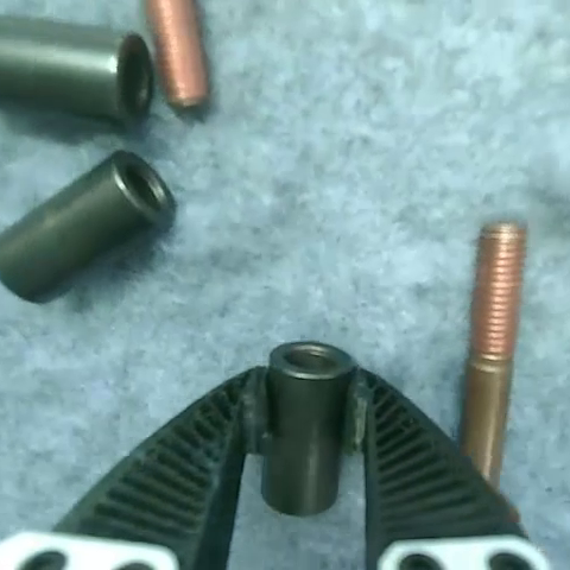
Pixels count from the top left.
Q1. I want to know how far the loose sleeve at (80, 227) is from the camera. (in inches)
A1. 4.0 in

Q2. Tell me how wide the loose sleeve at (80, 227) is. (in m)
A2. 0.014 m

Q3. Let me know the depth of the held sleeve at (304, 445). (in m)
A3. 0.112 m

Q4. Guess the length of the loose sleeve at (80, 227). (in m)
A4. 0.037 m

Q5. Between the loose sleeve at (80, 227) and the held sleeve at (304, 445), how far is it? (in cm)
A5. 6.2 cm

